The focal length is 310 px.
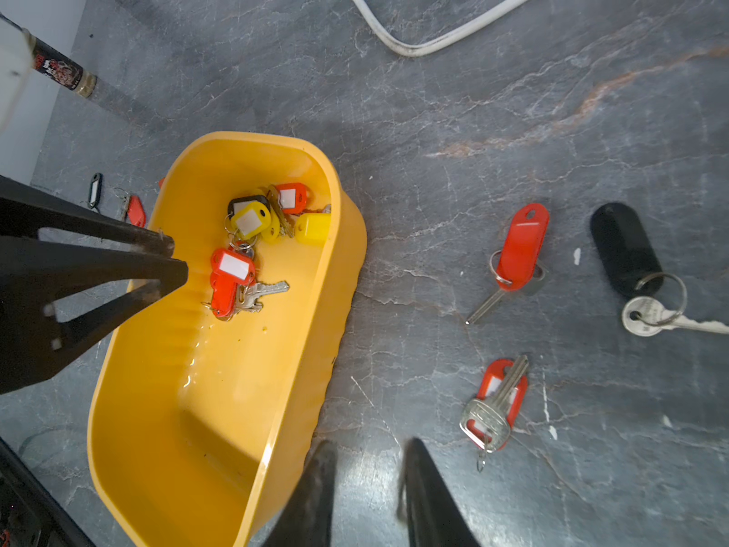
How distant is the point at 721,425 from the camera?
0.13 metres

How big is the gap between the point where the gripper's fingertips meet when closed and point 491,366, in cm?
10.9

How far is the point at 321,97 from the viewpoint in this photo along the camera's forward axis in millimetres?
269

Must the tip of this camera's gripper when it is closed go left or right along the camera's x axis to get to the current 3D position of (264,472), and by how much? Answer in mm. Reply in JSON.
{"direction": "left", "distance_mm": 56}

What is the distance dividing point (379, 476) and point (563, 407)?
0.12m

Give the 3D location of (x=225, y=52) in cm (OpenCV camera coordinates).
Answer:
(-15.4, -22.9, 34.1)

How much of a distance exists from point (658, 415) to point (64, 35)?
88.8 cm

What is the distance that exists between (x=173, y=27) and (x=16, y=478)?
1.796 ft

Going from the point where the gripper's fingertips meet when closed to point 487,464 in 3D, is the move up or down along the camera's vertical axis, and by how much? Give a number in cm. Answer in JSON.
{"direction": "down", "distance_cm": 4.9}

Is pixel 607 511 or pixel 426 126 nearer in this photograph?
pixel 607 511

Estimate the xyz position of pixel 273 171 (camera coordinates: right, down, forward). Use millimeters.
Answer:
(-71, -74, 239)

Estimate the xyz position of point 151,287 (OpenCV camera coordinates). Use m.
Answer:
(-0.120, 0.007, 0.175)

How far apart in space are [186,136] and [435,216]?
0.997 feet

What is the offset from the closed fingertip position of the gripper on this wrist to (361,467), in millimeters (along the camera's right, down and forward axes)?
(-4, 68, 105)

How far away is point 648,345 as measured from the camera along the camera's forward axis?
0.491 feet

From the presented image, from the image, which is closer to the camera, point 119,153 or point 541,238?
point 541,238

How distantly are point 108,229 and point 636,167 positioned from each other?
28.8 cm

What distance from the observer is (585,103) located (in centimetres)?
17.9

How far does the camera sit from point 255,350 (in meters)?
0.25

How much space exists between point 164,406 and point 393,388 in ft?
0.65

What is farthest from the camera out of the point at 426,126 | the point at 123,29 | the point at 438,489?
the point at 123,29

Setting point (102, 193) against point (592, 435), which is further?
point (102, 193)

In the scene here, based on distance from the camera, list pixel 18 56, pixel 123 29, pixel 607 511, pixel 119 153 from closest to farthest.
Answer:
pixel 18 56 → pixel 607 511 → pixel 119 153 → pixel 123 29

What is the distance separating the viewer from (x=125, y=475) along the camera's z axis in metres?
0.22

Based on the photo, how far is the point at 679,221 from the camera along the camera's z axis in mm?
152

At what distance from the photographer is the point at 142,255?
0.563ft

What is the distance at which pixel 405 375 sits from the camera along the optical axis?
0.651 ft
